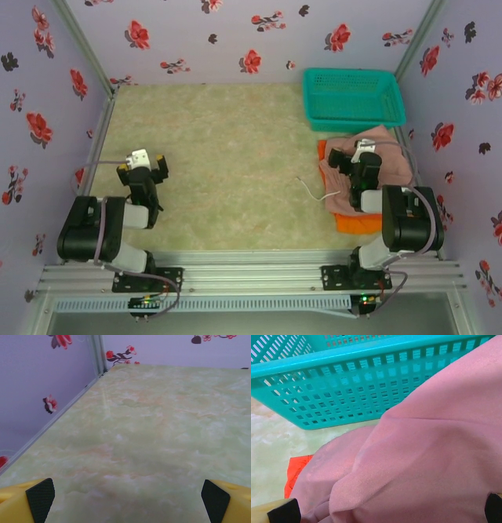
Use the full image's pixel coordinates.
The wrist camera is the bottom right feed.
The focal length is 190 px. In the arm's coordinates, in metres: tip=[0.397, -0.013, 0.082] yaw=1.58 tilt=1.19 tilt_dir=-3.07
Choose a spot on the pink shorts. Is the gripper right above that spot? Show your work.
Pink shorts: pixel (437, 460)
Going straight down, the gripper lands at: (393, 506)
Gap right in the image ≈ 0.023 m
Gap up in the image ≈ 0.016 m
Image right, in the arm's axes = (cos(yaw), sin(yaw)) = (cos(1.58), sin(1.58)) = (-0.009, 1.000)
Image up, in the arm's axes = (-sin(yaw), cos(yaw)) = (-1.000, -0.009)
Move = gap right · image right + gap up · image up = 0.023 · (-0.009, 1.000) + 0.016 · (-1.000, -0.009) = (-0.016, 0.023) m
Goal = tip + move = (0.397, -0.013) + (-0.016, 0.023) = (0.381, 0.010) m
Distance to move = √((-0.016)² + 0.023²) = 0.028 m
Lined up (within 0.02 m)? 0.028 ≥ 0.02, so no
